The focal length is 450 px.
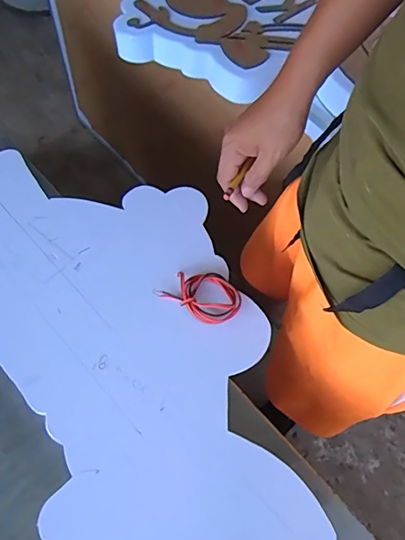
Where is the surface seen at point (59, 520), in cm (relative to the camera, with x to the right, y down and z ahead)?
(-15.0, 26.4, 45.3)

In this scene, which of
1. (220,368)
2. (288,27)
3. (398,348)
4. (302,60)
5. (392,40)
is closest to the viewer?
(392,40)

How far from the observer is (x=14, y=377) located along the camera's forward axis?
0.538 m

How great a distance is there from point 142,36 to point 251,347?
0.599 meters

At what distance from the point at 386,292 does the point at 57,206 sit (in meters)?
0.468

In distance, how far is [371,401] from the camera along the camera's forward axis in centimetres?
59.2

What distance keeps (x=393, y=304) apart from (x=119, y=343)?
0.325 m

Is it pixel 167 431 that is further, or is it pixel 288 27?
pixel 288 27

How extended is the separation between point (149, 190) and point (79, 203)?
0.107m

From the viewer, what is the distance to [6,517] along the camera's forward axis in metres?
0.466

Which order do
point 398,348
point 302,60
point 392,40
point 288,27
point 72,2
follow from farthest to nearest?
point 72,2 → point 288,27 → point 398,348 → point 302,60 → point 392,40

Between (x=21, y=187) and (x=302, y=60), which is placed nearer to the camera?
(x=302, y=60)

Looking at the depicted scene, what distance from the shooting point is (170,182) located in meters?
1.455

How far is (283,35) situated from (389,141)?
0.588 meters

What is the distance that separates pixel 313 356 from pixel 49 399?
0.351m

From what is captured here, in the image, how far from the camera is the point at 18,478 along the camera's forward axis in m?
0.484

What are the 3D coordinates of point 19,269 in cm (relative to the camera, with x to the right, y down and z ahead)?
(-24.8, 0.0, 60.4)

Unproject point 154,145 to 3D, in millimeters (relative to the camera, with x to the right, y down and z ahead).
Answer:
(-146, -375, 1380)

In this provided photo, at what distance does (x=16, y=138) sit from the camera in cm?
172.6

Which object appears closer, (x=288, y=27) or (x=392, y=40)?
(x=392, y=40)

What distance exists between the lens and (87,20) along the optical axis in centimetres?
122.8

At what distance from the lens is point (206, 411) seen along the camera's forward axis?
1.743 ft

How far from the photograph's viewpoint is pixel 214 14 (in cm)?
86.6
